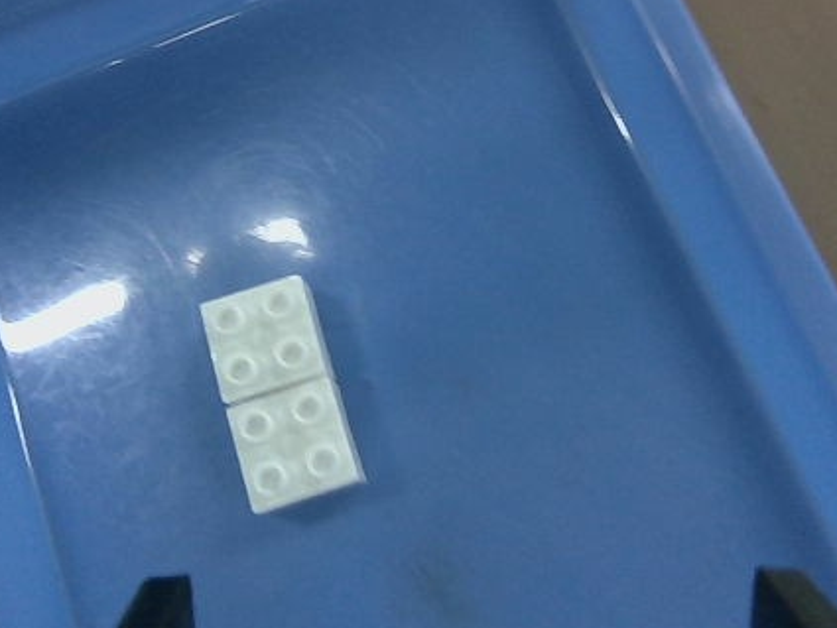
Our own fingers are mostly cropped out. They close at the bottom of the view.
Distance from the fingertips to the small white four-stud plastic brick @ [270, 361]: 12.5 cm.
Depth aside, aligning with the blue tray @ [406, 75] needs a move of 1.0 cm to the left and 10.9 cm up.
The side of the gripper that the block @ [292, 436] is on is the left.
